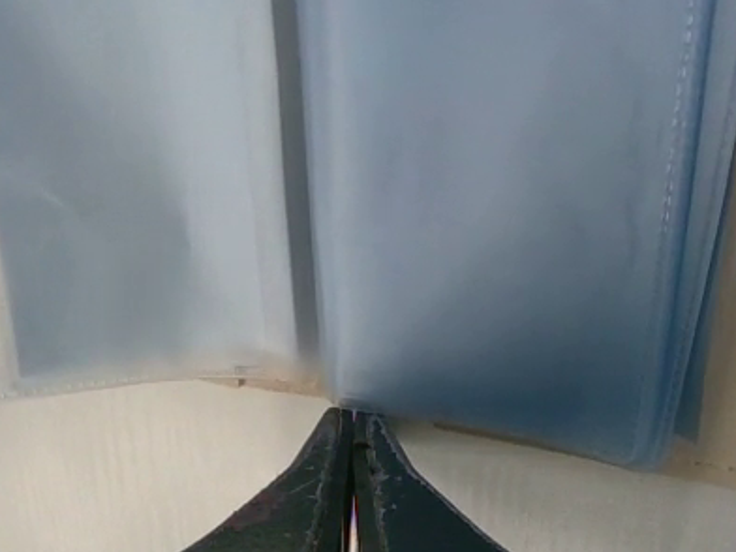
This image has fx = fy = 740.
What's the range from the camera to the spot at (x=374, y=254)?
5.0 inches
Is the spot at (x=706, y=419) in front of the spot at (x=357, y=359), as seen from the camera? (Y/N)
Y
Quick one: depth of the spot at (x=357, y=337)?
5.2 inches
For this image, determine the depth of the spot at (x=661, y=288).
4.1 inches
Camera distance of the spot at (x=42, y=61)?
4.9 inches
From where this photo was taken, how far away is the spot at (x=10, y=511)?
9.1 inches
